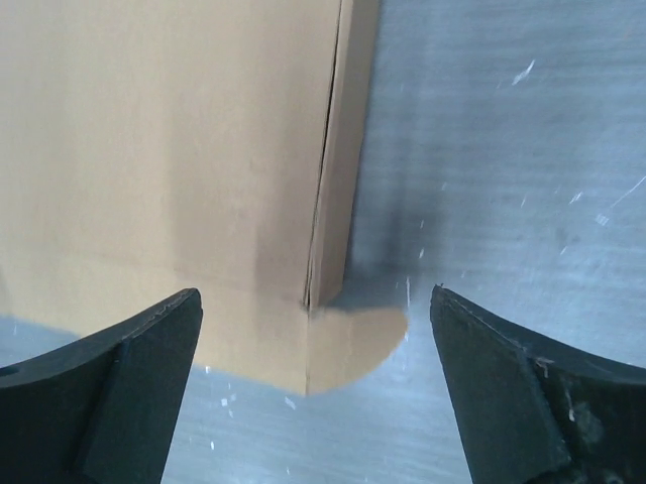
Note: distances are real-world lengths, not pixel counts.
What's the spatial distance between point (x=137, y=362) and point (x=257, y=457)? -> 0.224 metres
Checking: how far is point (x=543, y=450) from point (x=196, y=433)? -> 0.280 metres
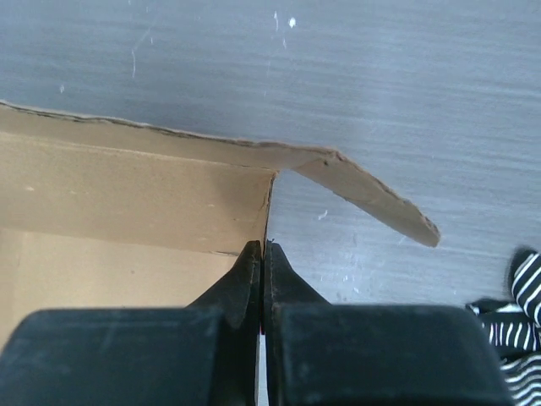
What's the spatial distance between point (x=120, y=95) and point (x=535, y=156)? -> 0.454 metres
Checking: how far is point (x=46, y=265) from point (x=396, y=180)? -> 0.381 metres
